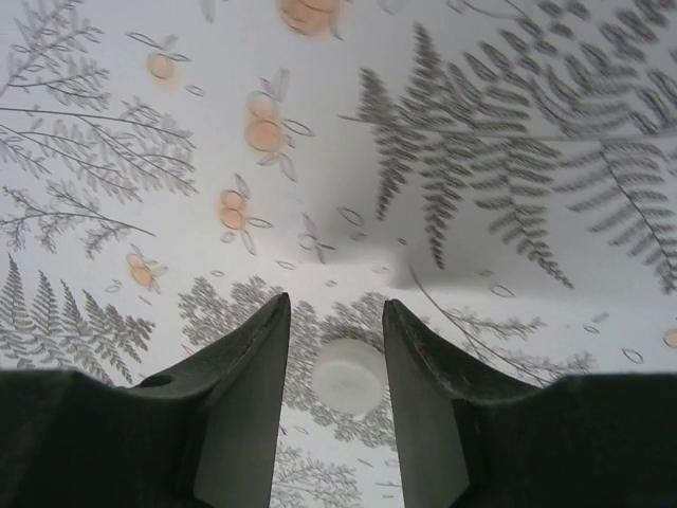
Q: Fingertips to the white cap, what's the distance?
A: My estimate: 5.0 cm.
